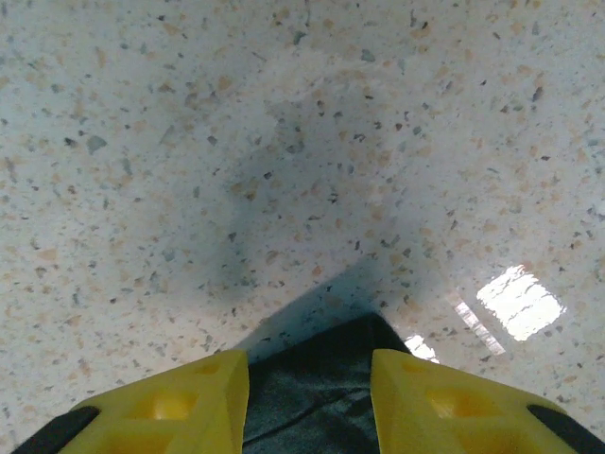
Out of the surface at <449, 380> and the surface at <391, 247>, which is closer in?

The surface at <449, 380>.

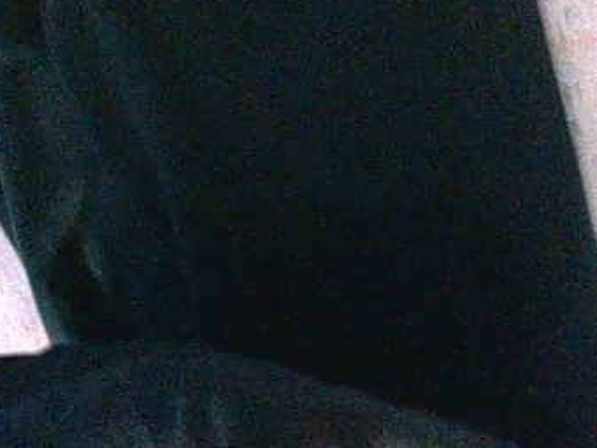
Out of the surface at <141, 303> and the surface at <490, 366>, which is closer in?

The surface at <490, 366>.

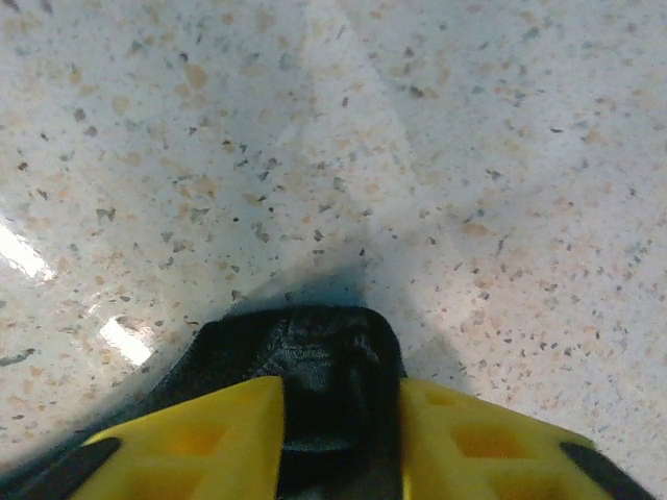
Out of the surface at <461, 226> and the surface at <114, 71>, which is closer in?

The surface at <114, 71>.

